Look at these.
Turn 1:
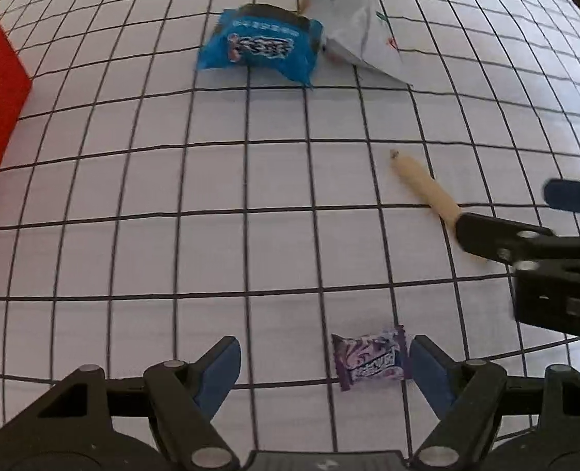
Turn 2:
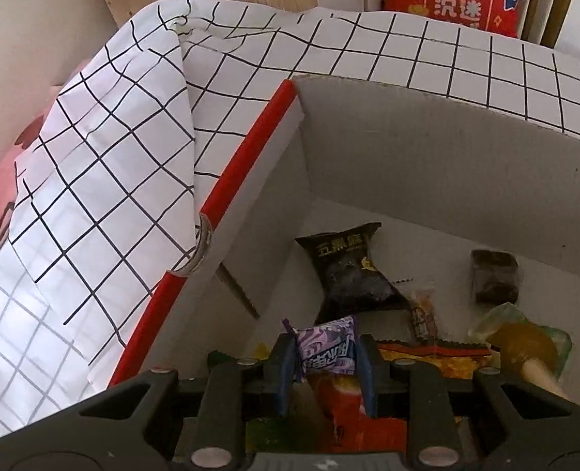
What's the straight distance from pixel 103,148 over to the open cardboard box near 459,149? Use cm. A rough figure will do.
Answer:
Best guess: 29 centimetres.
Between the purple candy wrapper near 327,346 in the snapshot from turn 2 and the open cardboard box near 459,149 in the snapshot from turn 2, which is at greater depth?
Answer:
The open cardboard box, I'd say.
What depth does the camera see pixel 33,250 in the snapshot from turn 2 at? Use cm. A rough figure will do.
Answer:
The camera is 28 centimetres from pixel 33,250 in the snapshot from turn 2.
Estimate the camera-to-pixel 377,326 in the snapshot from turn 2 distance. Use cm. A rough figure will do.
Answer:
The camera is 21 centimetres from pixel 377,326 in the snapshot from turn 2.
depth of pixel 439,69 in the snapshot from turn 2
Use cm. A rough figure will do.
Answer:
Approximately 33 centimetres.
